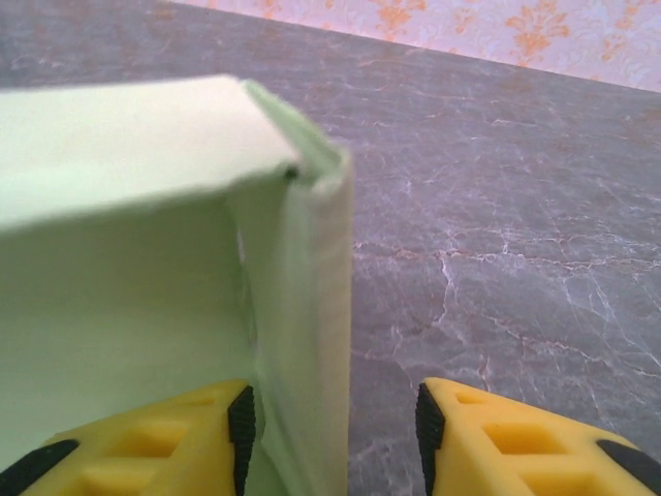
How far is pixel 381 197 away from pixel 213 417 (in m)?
0.162

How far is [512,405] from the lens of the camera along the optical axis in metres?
0.075

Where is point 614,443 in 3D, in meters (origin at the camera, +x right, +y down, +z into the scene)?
(0.043, 0.031, 0.062)

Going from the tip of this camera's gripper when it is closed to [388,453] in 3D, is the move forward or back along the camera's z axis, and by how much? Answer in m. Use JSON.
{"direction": "forward", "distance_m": 0.026}

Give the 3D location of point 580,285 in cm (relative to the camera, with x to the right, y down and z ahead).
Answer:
(11.1, 1.9, 18.0)

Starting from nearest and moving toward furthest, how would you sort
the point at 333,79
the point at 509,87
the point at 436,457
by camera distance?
the point at 436,457, the point at 333,79, the point at 509,87

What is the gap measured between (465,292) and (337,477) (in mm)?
93

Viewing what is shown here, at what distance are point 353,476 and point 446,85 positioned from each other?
32.5 cm

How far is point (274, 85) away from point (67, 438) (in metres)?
0.294

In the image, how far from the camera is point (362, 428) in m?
0.125

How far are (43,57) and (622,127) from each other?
1.509 feet

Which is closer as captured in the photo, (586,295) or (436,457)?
(436,457)

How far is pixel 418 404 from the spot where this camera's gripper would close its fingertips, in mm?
19

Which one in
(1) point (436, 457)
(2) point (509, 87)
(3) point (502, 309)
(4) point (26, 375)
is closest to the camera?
(1) point (436, 457)

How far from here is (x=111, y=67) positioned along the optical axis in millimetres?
310

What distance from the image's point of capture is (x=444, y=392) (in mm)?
81

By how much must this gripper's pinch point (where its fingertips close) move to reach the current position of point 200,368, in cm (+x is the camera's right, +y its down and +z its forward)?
(-4.5, 0.6, 4.1)

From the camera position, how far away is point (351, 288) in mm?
165

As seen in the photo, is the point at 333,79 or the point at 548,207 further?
the point at 333,79

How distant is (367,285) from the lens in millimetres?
168

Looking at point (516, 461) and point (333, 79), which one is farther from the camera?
point (333, 79)

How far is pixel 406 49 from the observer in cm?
41.7

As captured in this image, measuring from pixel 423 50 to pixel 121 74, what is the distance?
29.1 cm

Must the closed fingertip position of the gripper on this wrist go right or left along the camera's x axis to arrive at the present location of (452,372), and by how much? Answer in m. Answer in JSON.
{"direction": "right", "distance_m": 0.041}

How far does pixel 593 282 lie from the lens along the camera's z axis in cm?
18.3

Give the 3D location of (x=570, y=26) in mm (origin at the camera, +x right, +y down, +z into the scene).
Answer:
(227, -210, 385)

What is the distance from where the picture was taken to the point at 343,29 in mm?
443
